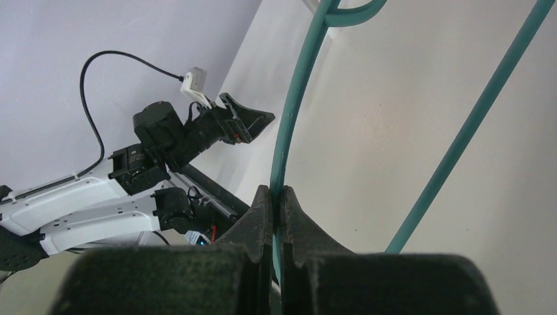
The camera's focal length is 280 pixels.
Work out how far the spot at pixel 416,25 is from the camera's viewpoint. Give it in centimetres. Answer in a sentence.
Relative to the camera, the spot at pixel 416,25 sits at a depth of 48 centimetres.
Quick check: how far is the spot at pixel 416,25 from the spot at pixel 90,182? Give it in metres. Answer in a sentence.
The distance of the spot at pixel 416,25 from the spot at pixel 90,182 is about 0.61 metres.
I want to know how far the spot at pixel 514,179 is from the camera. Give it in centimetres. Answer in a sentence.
The camera sees the spot at pixel 514,179 at a depth of 34 centimetres.
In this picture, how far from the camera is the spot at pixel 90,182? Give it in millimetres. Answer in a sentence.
Seen from the camera, the spot at pixel 90,182 lies at a depth of 463 millimetres.
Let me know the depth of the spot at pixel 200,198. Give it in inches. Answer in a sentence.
The camera sees the spot at pixel 200,198 at a depth of 28 inches.
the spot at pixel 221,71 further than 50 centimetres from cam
yes
